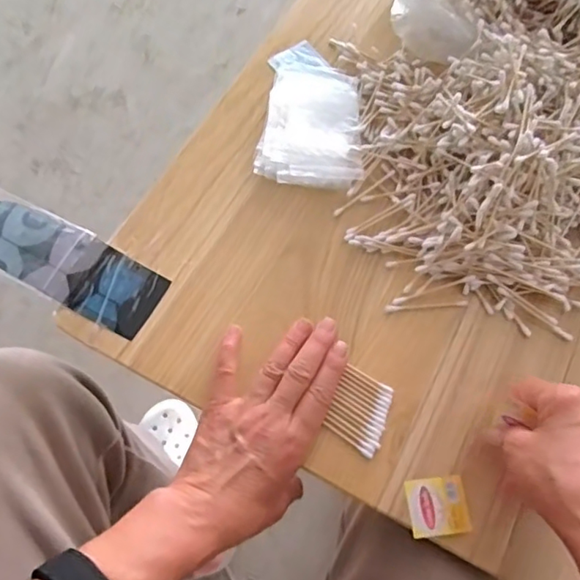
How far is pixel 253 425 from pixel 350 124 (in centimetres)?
29.6

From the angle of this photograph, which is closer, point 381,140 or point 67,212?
point 381,140

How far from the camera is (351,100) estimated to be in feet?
1.77

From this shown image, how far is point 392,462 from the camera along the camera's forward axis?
0.42 metres

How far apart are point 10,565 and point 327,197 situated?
37.3cm

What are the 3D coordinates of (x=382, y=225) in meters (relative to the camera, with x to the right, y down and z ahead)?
(0.083, -0.058, 0.500)

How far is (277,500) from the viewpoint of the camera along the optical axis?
1.306 feet

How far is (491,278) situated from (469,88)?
6.93 inches

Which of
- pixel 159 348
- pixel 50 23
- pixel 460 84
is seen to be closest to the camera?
pixel 159 348

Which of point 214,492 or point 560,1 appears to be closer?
point 214,492

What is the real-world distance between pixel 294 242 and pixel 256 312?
7.4cm

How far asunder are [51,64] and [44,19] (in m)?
0.13

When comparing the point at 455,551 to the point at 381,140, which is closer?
the point at 455,551

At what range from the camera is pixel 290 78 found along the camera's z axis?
0.55 m

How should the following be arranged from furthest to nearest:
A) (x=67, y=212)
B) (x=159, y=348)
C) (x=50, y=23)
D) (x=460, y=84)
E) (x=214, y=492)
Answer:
(x=50, y=23) → (x=67, y=212) → (x=460, y=84) → (x=159, y=348) → (x=214, y=492)

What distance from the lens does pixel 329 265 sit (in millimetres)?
481

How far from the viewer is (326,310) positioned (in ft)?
1.52

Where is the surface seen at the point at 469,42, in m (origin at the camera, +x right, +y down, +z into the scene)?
(0.169, -0.233, 0.526)

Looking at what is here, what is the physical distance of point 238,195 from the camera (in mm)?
504

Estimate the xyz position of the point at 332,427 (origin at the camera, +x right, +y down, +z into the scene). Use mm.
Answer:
(33, 105, 424)

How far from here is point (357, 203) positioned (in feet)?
1.65

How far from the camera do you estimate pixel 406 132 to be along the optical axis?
1.678 ft

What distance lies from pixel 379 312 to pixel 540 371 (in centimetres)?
13.8
